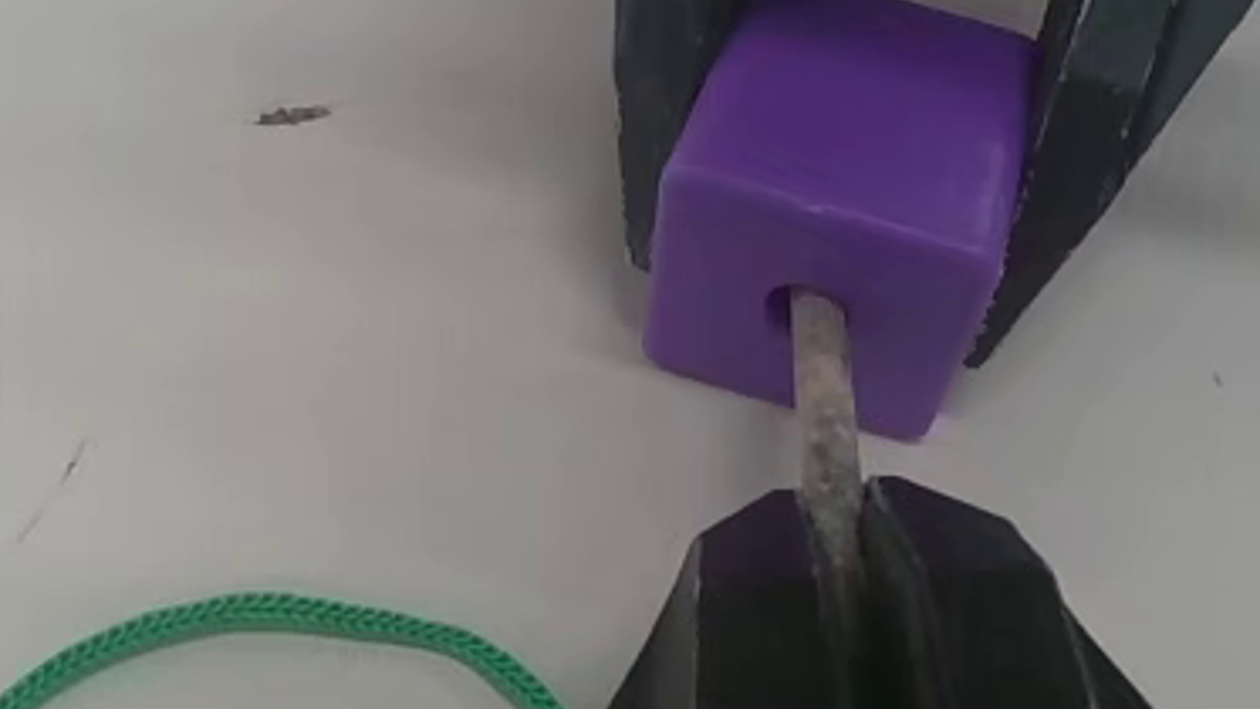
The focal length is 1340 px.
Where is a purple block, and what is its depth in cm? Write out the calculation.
Location: (842, 200)
Edges: (672, 155), (1007, 250)
Size in pixels = sqrt((1007 - 672)**2 + (250 - 155)**2) = 348 px
Actual size ~ 3.2 cm
Distance = focal length * actual size / size in pixels = 1340 * 3.2 / 348 = 12.3 cm
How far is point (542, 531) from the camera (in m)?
0.126
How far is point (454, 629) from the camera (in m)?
0.120
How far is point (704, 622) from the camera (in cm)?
7.3
